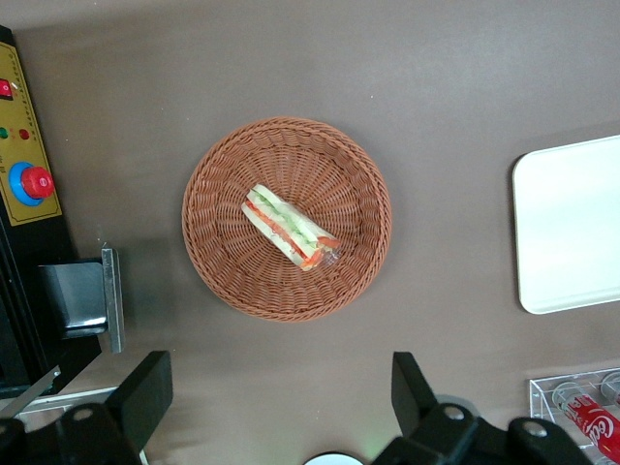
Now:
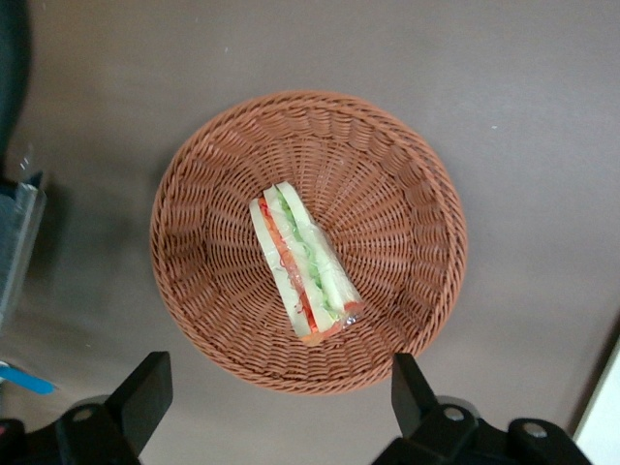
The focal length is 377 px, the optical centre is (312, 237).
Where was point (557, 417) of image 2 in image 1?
[502, 265]
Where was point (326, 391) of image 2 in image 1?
[338, 306]
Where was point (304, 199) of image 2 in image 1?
[273, 190]
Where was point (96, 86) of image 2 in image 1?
[116, 175]
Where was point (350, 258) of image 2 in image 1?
[317, 215]
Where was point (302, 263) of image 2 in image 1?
[285, 225]
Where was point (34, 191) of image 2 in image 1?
[111, 250]
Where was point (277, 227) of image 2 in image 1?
[263, 212]
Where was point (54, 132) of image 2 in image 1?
[100, 215]
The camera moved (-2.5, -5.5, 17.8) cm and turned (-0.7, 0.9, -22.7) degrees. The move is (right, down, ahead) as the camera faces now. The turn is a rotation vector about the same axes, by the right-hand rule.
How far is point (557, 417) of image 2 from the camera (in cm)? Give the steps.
Match in image 1: (502, 265)
Lens distortion: small
With the camera's turn undone = (502, 265) rotated by (0.7, -0.9, 22.7) degrees = (470, 330)
Disparity in x = 470 - 557 = -87 px
Pixels from centre = 470 - 312 = 158 px
Depth = (focal length * move right - pixels from centre * move ahead) / disparity = (377 * (-2.5) - 158 * 17.8) / (-87) = (-942.5 - 2812.4) / (-87) = -3754.9 / (-87) = 43.2 cm
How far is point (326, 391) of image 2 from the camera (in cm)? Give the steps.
Match in image 1: (338, 306)
Lens distortion: small
With the camera's turn undone = (338, 306) rotated by (0.7, -0.9, 22.7) degrees = (305, 305)
Disparity in y = 305 - 391 = -86 px
Pixels from centre = 305 - 237 = 68 px
Depth = (focal length * move down - pixels from centre * move ahead) / disparity = (377 * (-5.5) - 68 * 17.8) / (-86) = (-2073.5 - 1210.4) / (-86) = -3283.9 / (-86) = 38.2 cm
